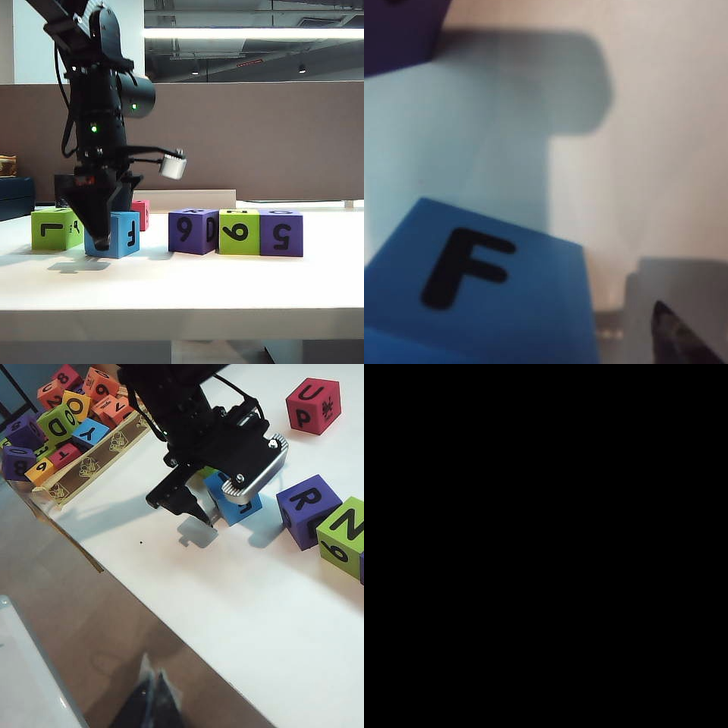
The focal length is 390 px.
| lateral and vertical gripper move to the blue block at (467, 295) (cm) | left 0.5 and up 1.5 |
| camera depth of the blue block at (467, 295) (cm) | 8.2 |
